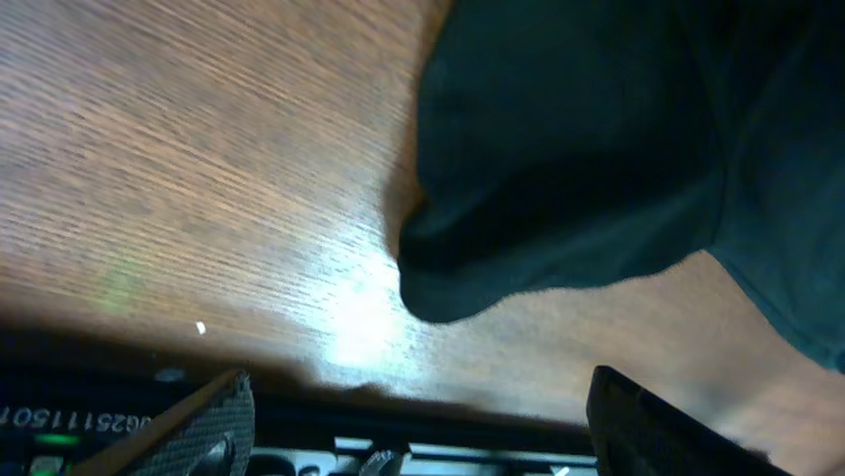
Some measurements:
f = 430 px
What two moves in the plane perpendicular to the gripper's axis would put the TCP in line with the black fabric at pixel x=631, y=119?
7.6 cm to the right; 4.3 cm up
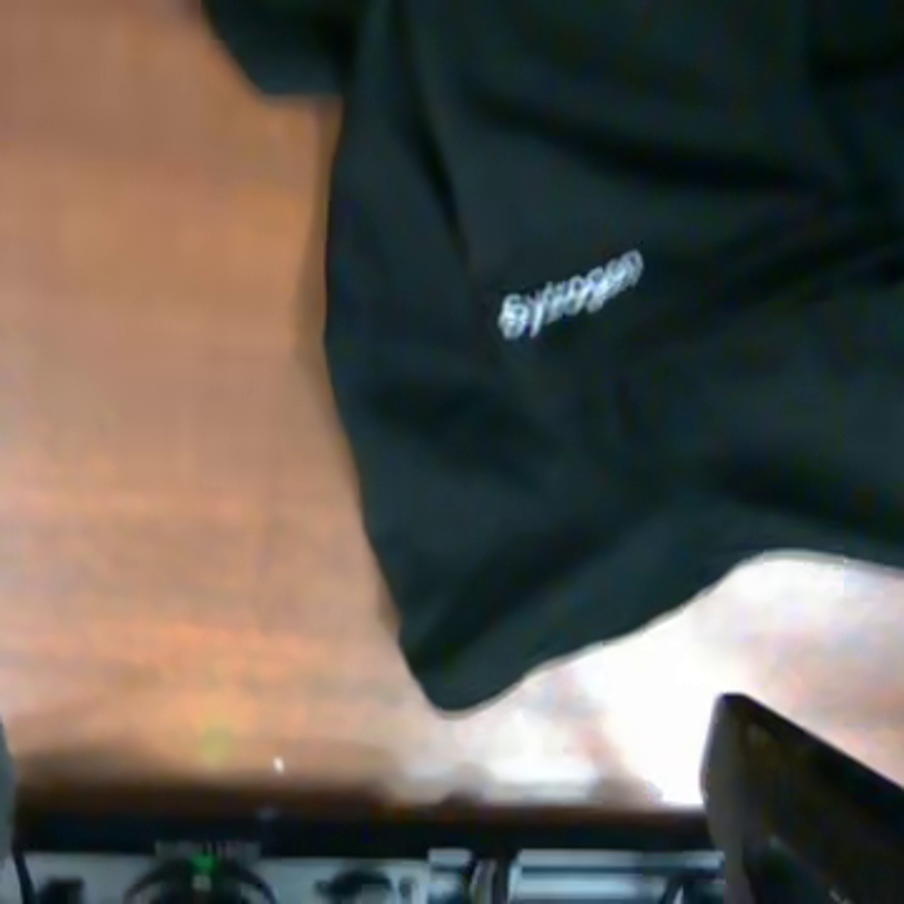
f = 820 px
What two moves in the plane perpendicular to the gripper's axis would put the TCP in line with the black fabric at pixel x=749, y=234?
13.3 cm to the right; 1.7 cm up
